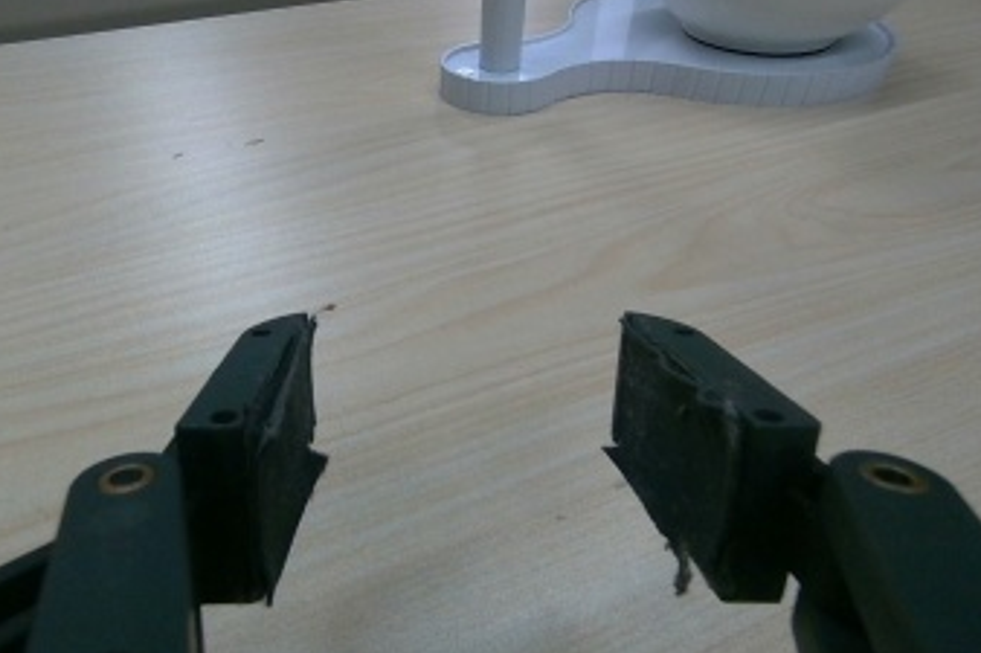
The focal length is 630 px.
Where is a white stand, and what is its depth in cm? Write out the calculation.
Location: (622, 47)
Edges: (484, 37), (862, 94)
Size in pixels = √((862 − 484)² + (94 − 37)²) = 382 px
Physical size ≈ 18.4 cm
Depth = focal length × physical size / size in pixels = 630 × 18.4 / 382 = 30.3 cm
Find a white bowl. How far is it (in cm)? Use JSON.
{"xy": [767, 10], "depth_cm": 28.2}
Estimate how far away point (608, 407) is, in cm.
15.9
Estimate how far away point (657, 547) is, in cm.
13.1
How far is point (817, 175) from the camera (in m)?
0.250
